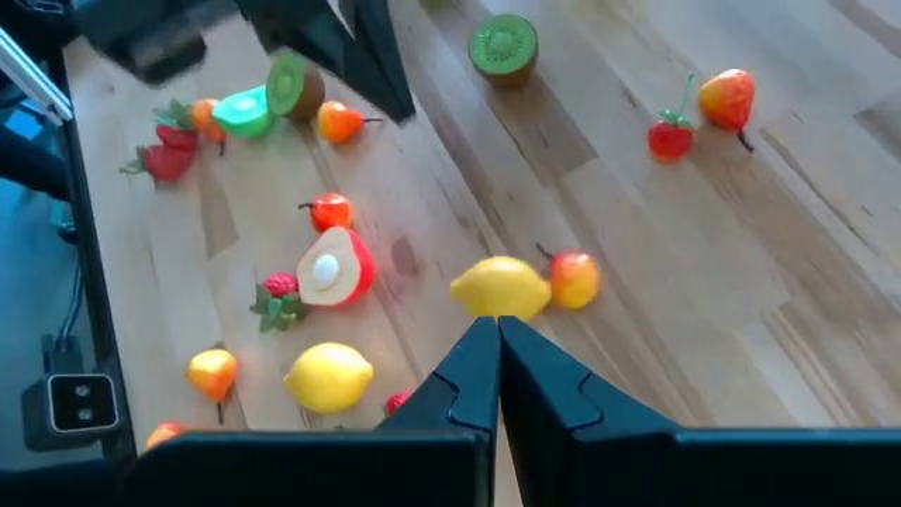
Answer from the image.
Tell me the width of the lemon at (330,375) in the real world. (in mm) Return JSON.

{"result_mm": 46}

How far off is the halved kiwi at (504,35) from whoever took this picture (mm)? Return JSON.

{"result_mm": 319}

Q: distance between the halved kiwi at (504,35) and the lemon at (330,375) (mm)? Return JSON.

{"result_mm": 256}

